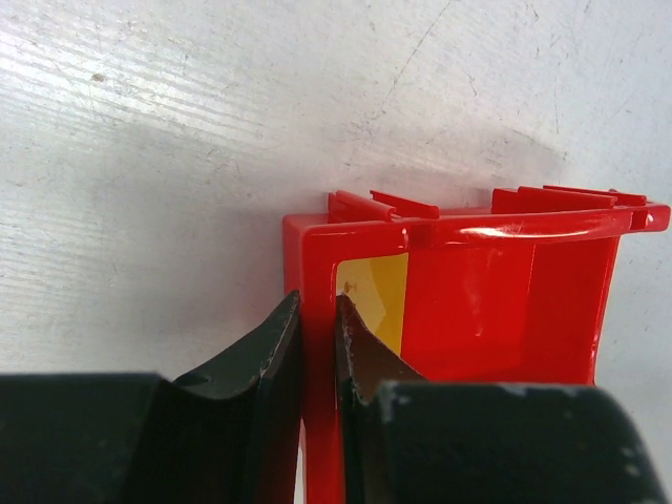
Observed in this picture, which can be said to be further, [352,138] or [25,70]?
[352,138]

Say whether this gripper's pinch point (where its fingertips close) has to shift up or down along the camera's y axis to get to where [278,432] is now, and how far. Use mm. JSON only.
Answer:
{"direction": "down", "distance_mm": 19}

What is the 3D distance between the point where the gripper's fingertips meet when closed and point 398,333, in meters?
0.079

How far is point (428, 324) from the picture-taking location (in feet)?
0.735

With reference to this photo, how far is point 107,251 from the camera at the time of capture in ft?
0.524

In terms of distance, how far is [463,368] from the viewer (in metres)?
0.237

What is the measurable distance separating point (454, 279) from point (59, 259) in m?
0.182

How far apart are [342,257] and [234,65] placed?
0.098 metres

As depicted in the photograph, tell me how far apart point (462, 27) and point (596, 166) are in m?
0.134

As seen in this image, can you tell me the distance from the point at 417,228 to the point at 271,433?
0.070m

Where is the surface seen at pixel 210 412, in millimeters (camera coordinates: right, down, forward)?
(-13, 16, 44)

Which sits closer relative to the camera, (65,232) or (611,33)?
(65,232)

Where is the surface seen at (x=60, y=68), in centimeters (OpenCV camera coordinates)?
(-9.4, -6.5, 14.0)

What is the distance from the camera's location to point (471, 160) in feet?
0.721

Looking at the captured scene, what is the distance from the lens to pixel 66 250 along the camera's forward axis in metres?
0.154

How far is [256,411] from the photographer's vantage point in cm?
6.3

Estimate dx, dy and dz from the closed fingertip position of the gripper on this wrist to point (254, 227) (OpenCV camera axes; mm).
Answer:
(-30, -30, 32)

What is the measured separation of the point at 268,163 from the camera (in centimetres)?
17.7

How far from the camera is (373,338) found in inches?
3.95

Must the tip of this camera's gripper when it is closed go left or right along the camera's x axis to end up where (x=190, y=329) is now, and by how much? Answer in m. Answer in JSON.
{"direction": "left", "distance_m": 0.058}

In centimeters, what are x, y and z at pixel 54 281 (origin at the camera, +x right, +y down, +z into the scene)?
(-10.6, 1.0, 15.5)

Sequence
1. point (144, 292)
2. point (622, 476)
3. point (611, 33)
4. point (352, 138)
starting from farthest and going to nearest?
point (611, 33)
point (352, 138)
point (144, 292)
point (622, 476)

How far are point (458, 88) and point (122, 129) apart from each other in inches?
6.12

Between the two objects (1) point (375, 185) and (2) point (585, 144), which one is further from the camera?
(2) point (585, 144)

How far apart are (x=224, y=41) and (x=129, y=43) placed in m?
0.034

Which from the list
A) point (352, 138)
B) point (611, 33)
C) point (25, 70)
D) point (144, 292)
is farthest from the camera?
point (611, 33)

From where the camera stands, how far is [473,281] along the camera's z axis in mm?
228
